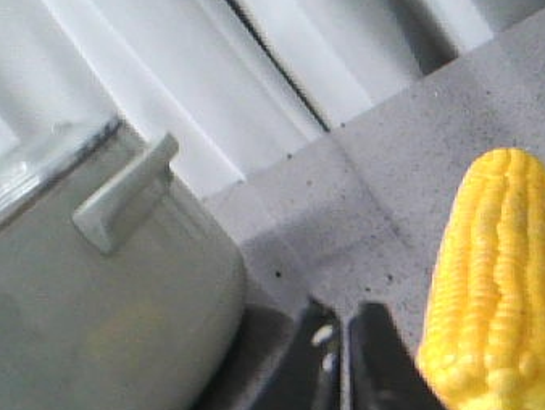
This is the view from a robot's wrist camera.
Question: The spot at pixel [329, 96] to the spot at pixel [208, 246], how far (inches)? Roughly is fine.
Answer: 13 in

Question: Taking depth into account, what's the distance between the spot at pixel [47, 336] and the spot at pixel [302, 7] (inches)? Roughly is fine.
Answer: 16 in

Question: the depth at the spot at pixel [160, 76] (inches)? Roughly is fine.
Answer: 30 in

Question: Which is farther from the spot the photo was taken from, the spot at pixel [203, 271] or the spot at pixel [52, 13]?
Answer: the spot at pixel [52, 13]

Question: The spot at pixel [208, 246] is how far from the camera (inches)? Roughly is fine.
Answer: 17 in

